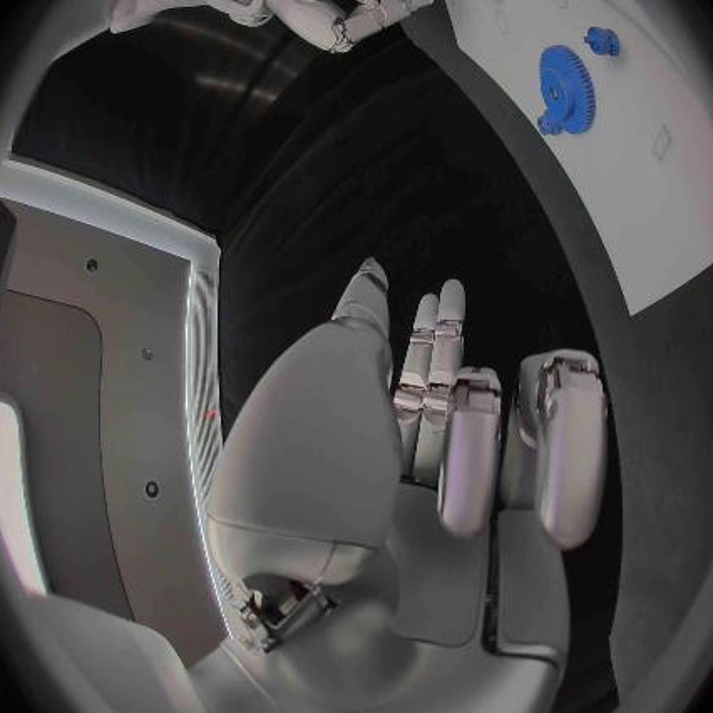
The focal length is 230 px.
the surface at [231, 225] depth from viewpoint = 1308 millimetres
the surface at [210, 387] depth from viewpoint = 1210 millimetres
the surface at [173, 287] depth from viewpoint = 1104 millimetres
